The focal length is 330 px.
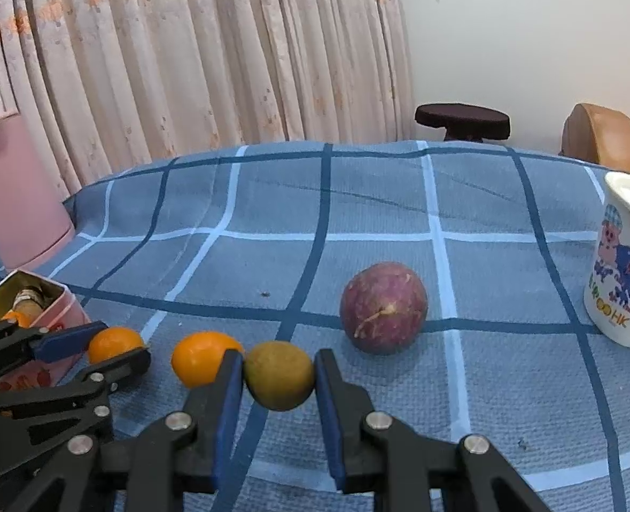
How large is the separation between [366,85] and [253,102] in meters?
0.92

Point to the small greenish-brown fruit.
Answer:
(279,374)

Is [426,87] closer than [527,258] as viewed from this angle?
No

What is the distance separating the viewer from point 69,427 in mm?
92

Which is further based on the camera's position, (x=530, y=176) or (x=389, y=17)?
(x=389, y=17)

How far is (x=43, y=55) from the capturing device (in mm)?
613

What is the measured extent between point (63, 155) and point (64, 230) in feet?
2.15

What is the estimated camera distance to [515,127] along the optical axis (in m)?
1.90

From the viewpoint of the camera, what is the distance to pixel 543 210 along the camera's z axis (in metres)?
0.26

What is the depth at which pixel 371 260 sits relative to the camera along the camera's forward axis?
0.26 meters

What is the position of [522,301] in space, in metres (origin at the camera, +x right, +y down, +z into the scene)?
(0.151, 0.029, 0.201)

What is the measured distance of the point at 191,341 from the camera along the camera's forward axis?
0.545ft

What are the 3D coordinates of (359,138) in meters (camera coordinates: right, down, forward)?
(0.289, -0.735, 1.949)

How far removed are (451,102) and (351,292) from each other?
2478 millimetres

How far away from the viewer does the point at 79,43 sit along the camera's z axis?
70.9 cm

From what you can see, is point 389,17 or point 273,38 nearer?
point 273,38

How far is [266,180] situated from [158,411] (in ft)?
0.84

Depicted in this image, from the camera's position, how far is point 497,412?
0.446ft
